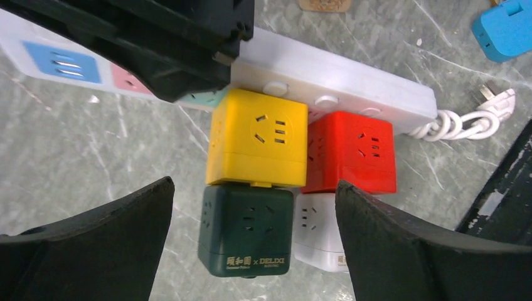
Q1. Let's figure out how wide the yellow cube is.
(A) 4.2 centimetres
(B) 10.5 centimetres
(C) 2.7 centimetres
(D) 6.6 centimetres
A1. (D)

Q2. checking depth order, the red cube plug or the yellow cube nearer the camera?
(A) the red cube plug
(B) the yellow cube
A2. (B)

